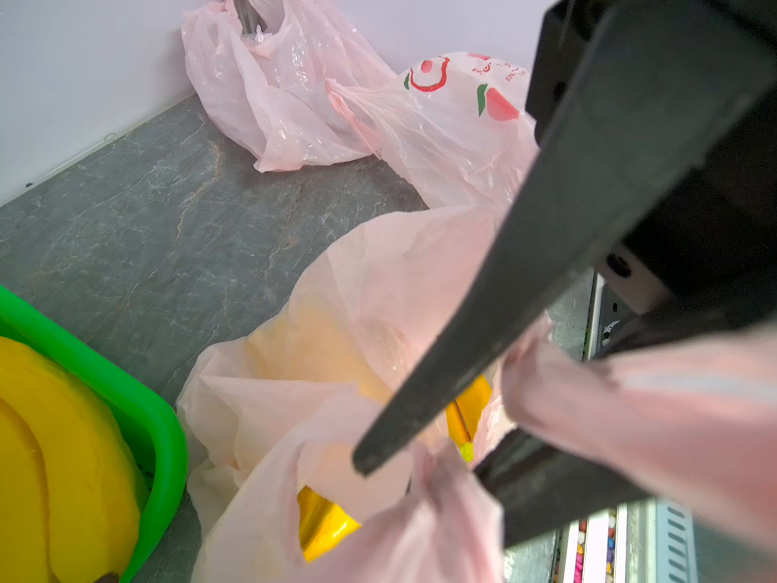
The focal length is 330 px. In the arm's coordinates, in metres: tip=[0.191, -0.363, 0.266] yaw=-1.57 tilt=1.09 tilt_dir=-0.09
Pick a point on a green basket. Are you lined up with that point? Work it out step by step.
Green basket: at (155, 418)
Spot straight below the gripper: (387, 515)
Error right in the image ~ -0.167 m
Error up in the image ~ 0.049 m
Image right, in the arm's axes = (cos(yaw), sin(yaw)) = (cos(-1.57), sin(-1.57)) = (0.001, -1.000)
Image up, in the arm's axes = (-sin(yaw), cos(yaw)) = (1.000, 0.001)
Move = error right * image right + error up * image up = -0.167 * (0.001, -1.000) + 0.049 * (1.000, 0.001) = (0.049, 0.167) m
Target = tip + move = (0.191, -0.363) + (0.049, 0.167) = (0.240, -0.196) m
Length of the move = sqrt(0.049**2 + 0.167**2) = 0.174 m
Lined up (within 0.02 m)? 0.174 >= 0.02, so no
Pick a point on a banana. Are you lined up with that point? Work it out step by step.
Banana: at (91, 466)
Spot straight below the gripper: (387, 515)
Error right in the image ~ -0.184 m
Error up in the image ~ 0.019 m
Image right, in the arm's axes = (cos(yaw), sin(yaw)) = (cos(-1.57), sin(-1.57)) = (0.001, -1.000)
Image up, in the arm's axes = (-sin(yaw), cos(yaw)) = (1.000, 0.001)
Move = error right * image right + error up * image up = -0.184 * (0.001, -1.000) + 0.019 * (1.000, 0.001) = (0.019, 0.184) m
Target = tip + move = (0.191, -0.363) + (0.019, 0.184) = (0.210, -0.179) m
Length of the move = sqrt(0.019**2 + 0.184**2) = 0.185 m
Lined up (within 0.02 m)? 0.185 >= 0.02, so no
